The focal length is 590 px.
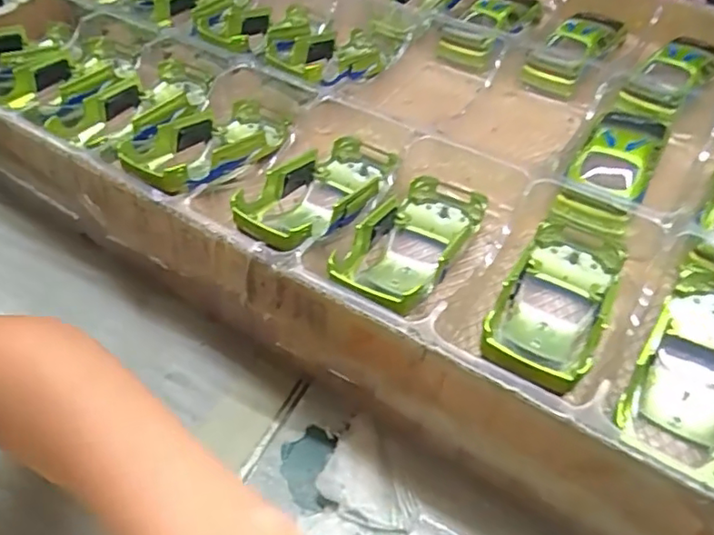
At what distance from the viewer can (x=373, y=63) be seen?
492 millimetres

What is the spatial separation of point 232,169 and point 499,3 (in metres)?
0.312

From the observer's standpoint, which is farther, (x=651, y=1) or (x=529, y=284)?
(x=651, y=1)

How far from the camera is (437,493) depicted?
0.330 metres

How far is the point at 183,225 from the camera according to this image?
0.335m

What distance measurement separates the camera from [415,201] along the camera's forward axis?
40.1cm

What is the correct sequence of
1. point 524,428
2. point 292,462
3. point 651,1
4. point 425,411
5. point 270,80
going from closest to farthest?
point 524,428 < point 425,411 < point 292,462 < point 270,80 < point 651,1

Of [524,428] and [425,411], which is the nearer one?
[524,428]

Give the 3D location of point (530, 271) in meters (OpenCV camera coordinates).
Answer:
(0.102, 0.002, 0.353)

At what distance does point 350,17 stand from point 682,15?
0.293m

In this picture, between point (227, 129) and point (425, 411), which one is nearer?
point (425, 411)

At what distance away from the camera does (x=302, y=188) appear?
0.400 metres

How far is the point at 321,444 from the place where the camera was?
346 mm

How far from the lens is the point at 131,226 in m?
0.370

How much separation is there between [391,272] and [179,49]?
299 millimetres

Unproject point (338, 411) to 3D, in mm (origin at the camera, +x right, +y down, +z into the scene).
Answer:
(-12, 87, 361)

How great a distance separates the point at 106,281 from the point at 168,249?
9.7 centimetres

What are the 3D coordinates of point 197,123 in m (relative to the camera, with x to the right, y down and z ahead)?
(-0.116, -0.105, 0.422)

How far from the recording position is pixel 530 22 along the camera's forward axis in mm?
569

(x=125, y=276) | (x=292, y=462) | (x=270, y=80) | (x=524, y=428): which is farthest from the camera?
(x=270, y=80)

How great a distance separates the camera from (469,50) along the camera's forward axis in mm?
517

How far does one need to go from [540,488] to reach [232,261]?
19.6 centimetres

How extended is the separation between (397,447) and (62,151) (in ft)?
0.923
